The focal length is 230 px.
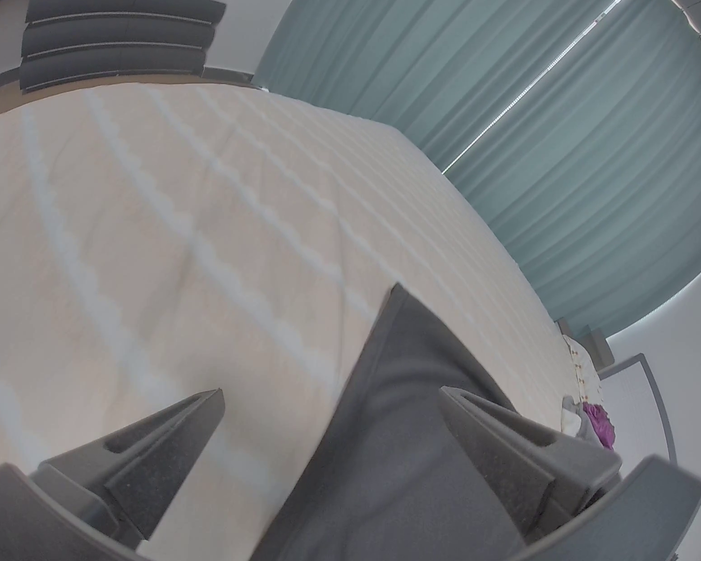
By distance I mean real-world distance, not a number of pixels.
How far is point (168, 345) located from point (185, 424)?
0.201ft

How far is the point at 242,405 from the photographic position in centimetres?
11.0

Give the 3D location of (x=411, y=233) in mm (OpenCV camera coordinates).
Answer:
(97, -74, 364)

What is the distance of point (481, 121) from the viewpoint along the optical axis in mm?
1058

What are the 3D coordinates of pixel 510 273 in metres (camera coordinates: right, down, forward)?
(0.590, -0.025, 0.769)

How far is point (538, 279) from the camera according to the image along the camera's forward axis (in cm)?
131.8

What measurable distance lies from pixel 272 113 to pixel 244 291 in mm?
347

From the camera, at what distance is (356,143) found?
0.479 meters

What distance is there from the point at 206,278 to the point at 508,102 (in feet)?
5.168

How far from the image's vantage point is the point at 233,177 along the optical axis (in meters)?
0.196

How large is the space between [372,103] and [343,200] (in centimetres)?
141.8

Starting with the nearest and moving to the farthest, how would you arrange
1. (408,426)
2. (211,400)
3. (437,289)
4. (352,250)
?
(211,400) < (408,426) < (352,250) < (437,289)

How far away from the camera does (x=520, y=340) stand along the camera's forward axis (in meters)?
0.464

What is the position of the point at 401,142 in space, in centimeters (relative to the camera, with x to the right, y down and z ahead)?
(21.1, -54.6, 84.4)

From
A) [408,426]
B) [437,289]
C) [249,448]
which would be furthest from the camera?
[437,289]

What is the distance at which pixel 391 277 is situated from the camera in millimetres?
261

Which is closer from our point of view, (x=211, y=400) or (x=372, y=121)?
(x=211, y=400)

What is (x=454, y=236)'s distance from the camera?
0.514 m

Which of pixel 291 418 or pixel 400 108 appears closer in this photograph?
pixel 291 418

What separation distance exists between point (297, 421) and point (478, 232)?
0.824 meters

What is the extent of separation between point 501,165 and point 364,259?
1373mm

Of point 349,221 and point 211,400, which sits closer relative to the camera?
point 211,400

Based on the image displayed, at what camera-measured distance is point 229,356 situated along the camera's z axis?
120mm
